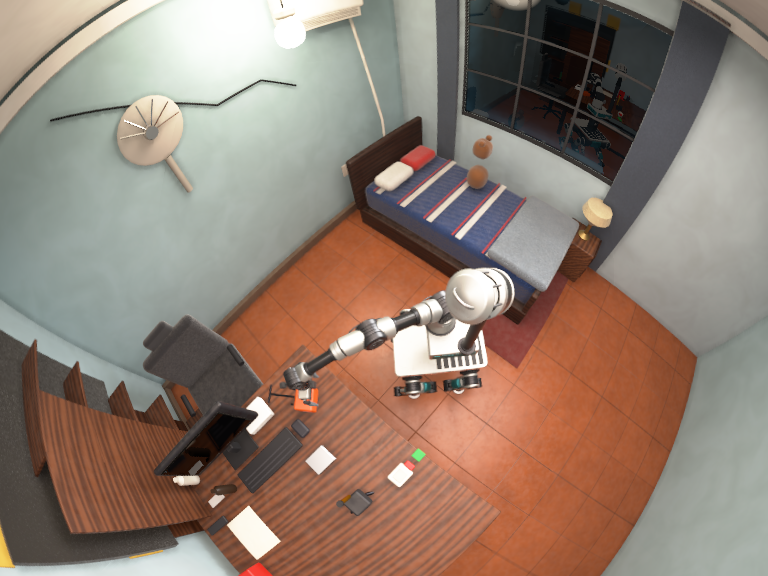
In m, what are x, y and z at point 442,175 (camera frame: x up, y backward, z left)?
(1.054, -2.573, -0.548)

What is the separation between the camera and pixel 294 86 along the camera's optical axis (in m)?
1.749

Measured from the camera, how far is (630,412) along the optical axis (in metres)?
1.746

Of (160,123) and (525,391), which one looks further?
(525,391)

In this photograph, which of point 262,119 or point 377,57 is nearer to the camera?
point 262,119

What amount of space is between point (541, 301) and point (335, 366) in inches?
73.81

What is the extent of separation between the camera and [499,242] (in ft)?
6.694

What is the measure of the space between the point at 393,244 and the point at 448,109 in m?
1.430

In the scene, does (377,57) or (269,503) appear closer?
(269,503)

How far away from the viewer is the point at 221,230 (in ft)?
6.691

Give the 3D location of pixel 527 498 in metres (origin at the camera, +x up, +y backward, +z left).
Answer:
(-1.566, -1.601, -1.067)

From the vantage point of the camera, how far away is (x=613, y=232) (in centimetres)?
195.8

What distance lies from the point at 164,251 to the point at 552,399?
3168mm

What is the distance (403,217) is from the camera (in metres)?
2.486

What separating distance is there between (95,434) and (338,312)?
207.6cm

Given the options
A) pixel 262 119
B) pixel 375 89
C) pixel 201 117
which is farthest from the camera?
pixel 375 89

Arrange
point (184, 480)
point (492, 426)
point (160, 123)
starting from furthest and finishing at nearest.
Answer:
point (492, 426) → point (160, 123) → point (184, 480)

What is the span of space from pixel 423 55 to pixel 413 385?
271.4 centimetres

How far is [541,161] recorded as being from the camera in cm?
211.6

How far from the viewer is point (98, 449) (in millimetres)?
755

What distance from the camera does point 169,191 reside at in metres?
1.511

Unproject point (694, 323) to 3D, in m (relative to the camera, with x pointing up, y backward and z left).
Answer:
(-0.346, -1.679, -3.022)

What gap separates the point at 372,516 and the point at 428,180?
2.569m
